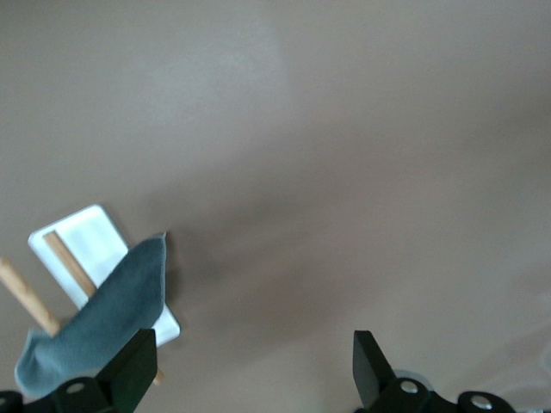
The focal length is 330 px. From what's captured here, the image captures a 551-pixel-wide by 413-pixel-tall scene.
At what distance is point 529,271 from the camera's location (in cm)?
64.7

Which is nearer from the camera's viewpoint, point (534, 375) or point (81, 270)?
point (81, 270)

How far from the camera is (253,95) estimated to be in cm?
46.8

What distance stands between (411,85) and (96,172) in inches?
18.81

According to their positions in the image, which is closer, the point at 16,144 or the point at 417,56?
the point at 16,144

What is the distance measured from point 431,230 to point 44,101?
0.614 m

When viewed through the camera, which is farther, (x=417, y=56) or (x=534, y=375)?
(x=534, y=375)

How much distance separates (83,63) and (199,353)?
0.463 meters

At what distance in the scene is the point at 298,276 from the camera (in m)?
0.555

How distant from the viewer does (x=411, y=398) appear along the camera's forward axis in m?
0.098

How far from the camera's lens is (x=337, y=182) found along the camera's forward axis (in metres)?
0.525

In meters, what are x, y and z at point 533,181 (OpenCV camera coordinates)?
(0.459, -0.052, 0.595)

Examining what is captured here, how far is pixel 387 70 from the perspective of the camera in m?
0.495

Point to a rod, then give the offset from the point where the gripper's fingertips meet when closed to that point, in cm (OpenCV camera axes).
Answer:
[26,297], offset (-25.7, 3.0, 18.7)

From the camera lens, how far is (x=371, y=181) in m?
0.535

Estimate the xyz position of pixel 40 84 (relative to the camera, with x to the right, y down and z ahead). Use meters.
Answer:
(-0.300, -0.158, 0.417)

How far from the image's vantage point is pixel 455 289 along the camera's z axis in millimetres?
623

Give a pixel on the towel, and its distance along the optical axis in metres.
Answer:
[103, 319], 0.388 metres

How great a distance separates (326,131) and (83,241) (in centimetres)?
38.8
